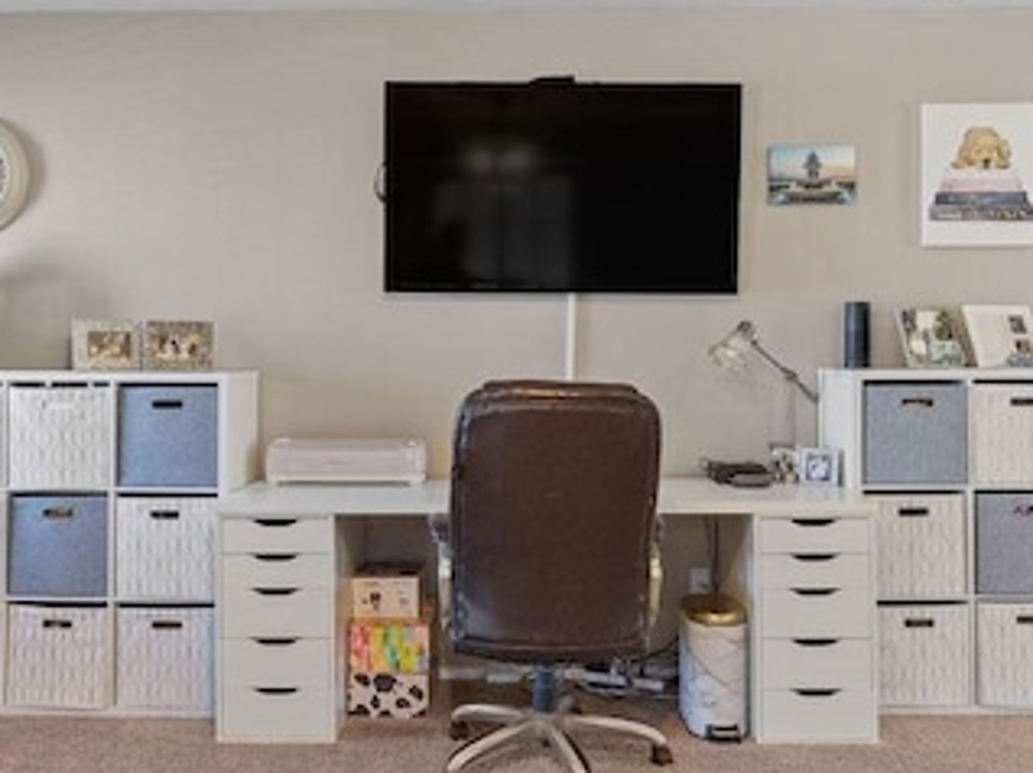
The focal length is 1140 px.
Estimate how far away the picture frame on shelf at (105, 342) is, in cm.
393.4
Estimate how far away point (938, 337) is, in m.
3.985
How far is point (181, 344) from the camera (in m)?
3.934
